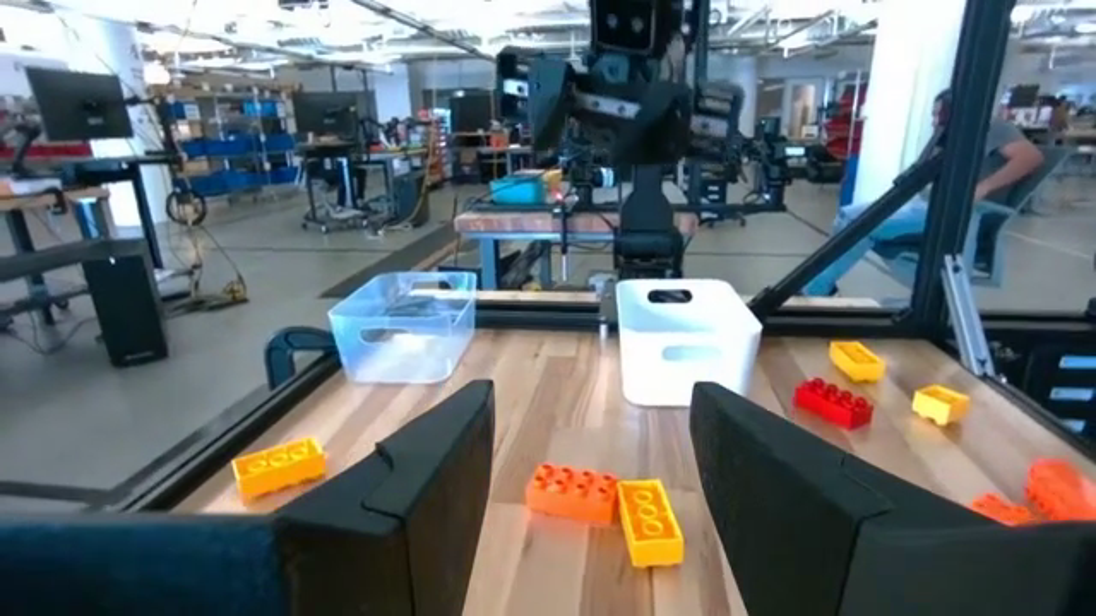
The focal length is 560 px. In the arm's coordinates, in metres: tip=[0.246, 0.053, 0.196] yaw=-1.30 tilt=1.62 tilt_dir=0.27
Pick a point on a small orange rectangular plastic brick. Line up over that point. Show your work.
Small orange rectangular plastic brick: pixel (569, 493)
Spot straight below the gripper: below the image
Offset right in the image ≈ -0.005 m
Offset up in the image ≈ 0.248 m
Image right, in the arm's axes = (cos(yaw), sin(yaw)) = (cos(-1.30), sin(-1.30)) = (0.267, -0.964)
Image up, in the arm's axes = (-sin(yaw), cos(yaw)) = (0.964, 0.267)
Move = offset right × image right + offset up × image up = -0.005 × (0.267, -0.964) + 0.248 × (0.964, 0.267) = (0.238, 0.071) m
Target = tip + move = (0.246, 0.053) + (0.238, 0.071) = (0.484, 0.124) m
Length of the move = √(0.238² + 0.071²) = 0.248 m
Lined up already (within 0.02 m)? 0.248 ≥ 0.02, so no
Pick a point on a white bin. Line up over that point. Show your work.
White bin: pixel (690, 341)
Spot straight below the gripper: below the image
Offset right in the image ≈ 0.116 m
Offset up in the image ≈ 0.403 m
Image right, in the arm's axes = (cos(yaw), sin(yaw)) = (cos(-1.30), sin(-1.30)) = (0.267, -0.964)
Image up, in the arm's axes = (-sin(yaw), cos(yaw)) = (0.964, 0.267)
Move = offset right × image right + offset up × image up = 0.116 × (0.267, -0.964) + 0.403 × (0.964, 0.267) = (0.419, -0.004) m
Target = tip + move = (0.246, 0.053) + (0.419, -0.004) = (0.665, 0.049) m
Length of the move = √(0.419² + (-0.004)²) = 0.419 m
Lined up already (within 0.02 m)? 0.419 ≥ 0.02, so no
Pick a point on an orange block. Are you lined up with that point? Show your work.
Orange block: pixel (1059, 490)
Spot straight below the gripper: below the image
Offset right in the image ≈ 0.335 m
Offset up in the image ≈ 0.232 m
Image right, in the arm's axes = (cos(yaw), sin(yaw)) = (cos(-1.30), sin(-1.30)) = (0.267, -0.964)
Image up, in the arm's axes = (-sin(yaw), cos(yaw)) = (0.964, 0.267)
Move = offset right × image right + offset up × image up = 0.335 × (0.267, -0.964) + 0.232 × (0.964, 0.267) = (0.313, -0.261) m
Target = tip + move = (0.246, 0.053) + (0.313, -0.261) = (0.559, -0.208) m
Length of the move = √(0.313² + (-0.261)²) = 0.408 m
Lined up (within 0.02 m)? 0.408 ≥ 0.02, so no
